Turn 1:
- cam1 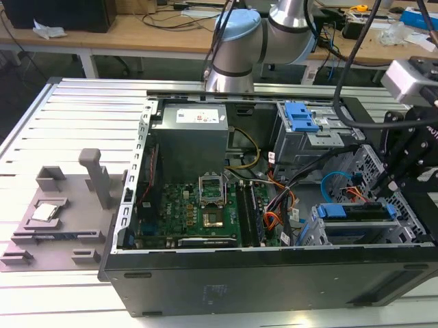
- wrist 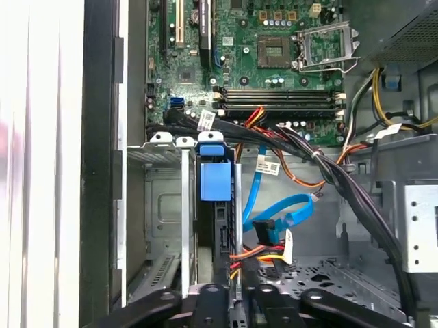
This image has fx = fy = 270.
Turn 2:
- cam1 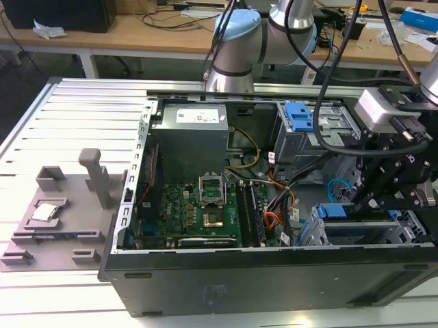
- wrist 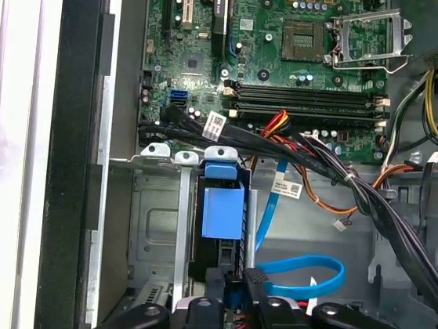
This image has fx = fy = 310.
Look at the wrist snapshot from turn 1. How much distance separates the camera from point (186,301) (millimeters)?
Point (186,301) lies at roughly 106 mm from the camera.
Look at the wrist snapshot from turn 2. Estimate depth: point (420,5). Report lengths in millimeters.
Point (420,5) is at a depth of 280 mm.
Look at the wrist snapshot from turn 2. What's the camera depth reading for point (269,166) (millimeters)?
Measured from the camera, point (269,166) is 315 mm away.
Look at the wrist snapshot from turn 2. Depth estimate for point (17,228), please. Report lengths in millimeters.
The range from the camera to point (17,228) is 312 mm.
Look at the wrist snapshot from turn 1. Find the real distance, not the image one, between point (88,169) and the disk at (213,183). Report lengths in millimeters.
Measured point to point, point (88,169) and the disk at (213,183) are 81 mm apart.
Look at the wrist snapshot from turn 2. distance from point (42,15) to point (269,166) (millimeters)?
Measured in 3D, the distance from point (42,15) to point (269,166) is 287 mm.
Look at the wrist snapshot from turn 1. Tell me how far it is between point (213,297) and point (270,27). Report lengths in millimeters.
In the real scene, point (213,297) and point (270,27) are separated by 332 mm, point to point.
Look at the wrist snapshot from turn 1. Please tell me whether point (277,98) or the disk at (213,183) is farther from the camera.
Seen from the camera, of point (277,98) and the disk at (213,183) the further one is point (277,98).
